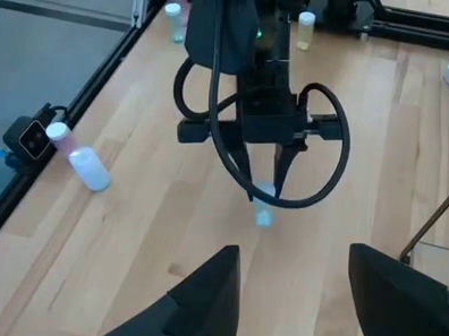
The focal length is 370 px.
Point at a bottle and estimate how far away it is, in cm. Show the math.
Position in the image: (85, 162)
Edges: (76, 148), (103, 189)
Apparent size = √((103 - 76)² + (189 - 148)²) = 49 px
Real size ≈ 6.6 cm
Distance from the camera = focal length × real size / apparent size = 370 × 6.6 / 49 = 49.8 cm
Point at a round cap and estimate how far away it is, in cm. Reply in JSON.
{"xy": [57, 130], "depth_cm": 48.8}
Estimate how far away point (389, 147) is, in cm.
56.1
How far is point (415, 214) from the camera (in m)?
0.50
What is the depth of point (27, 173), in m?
0.52
